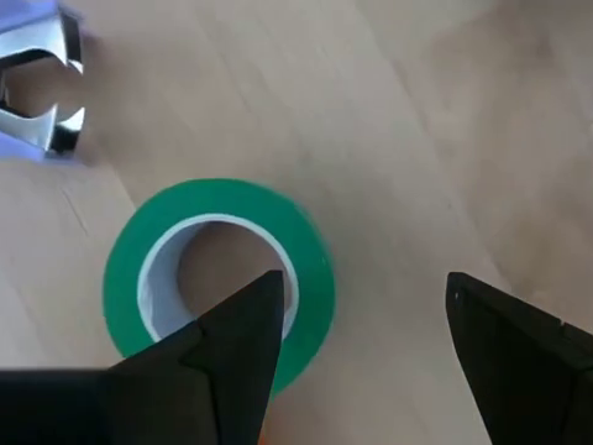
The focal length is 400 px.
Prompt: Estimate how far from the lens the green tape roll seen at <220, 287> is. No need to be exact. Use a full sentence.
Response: The camera is separated from the green tape roll seen at <220, 287> by 5 inches.

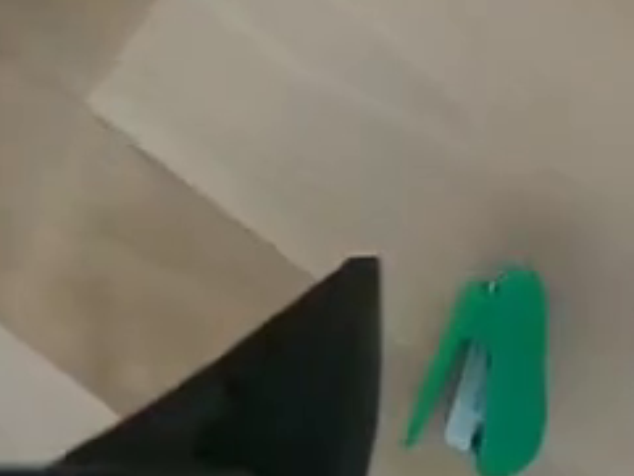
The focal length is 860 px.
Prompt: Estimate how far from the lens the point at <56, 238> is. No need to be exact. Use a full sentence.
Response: The camera is separated from the point at <56, 238> by 7 inches.

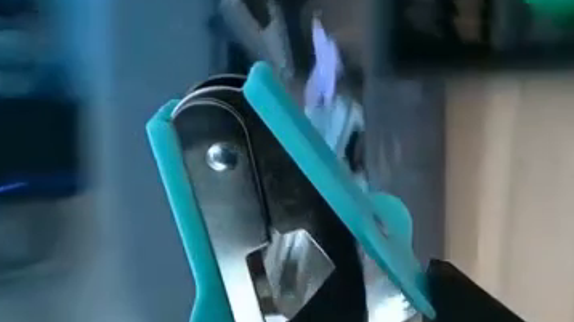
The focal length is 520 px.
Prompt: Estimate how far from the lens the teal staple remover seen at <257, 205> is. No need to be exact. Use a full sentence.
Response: The camera is separated from the teal staple remover seen at <257, 205> by 4 inches.

